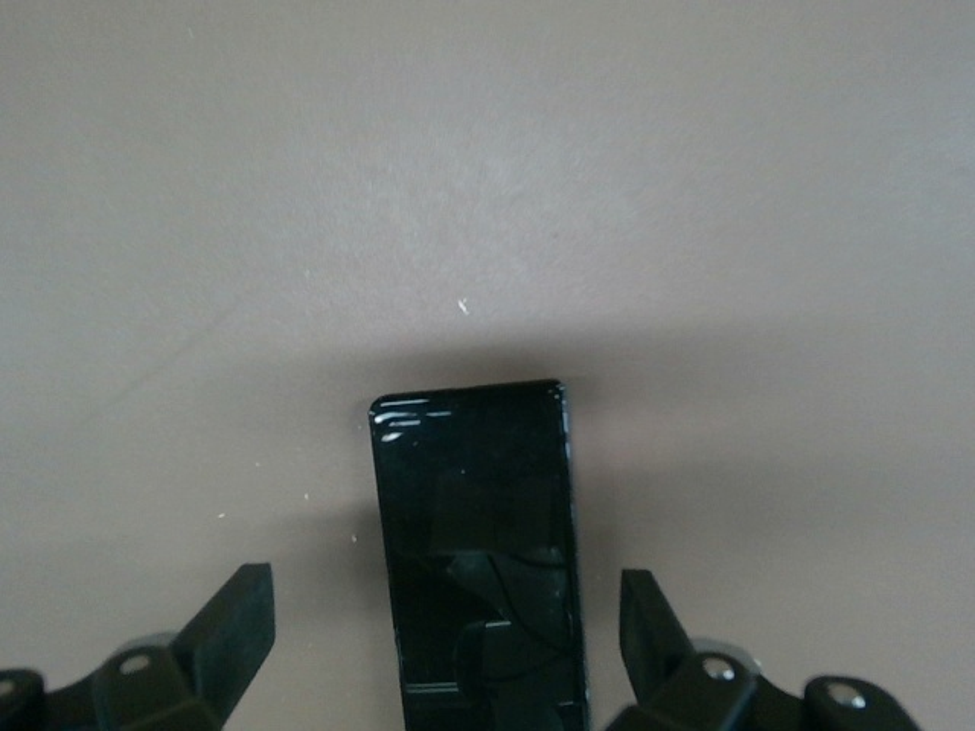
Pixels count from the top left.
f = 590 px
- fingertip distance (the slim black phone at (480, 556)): 54 millimetres
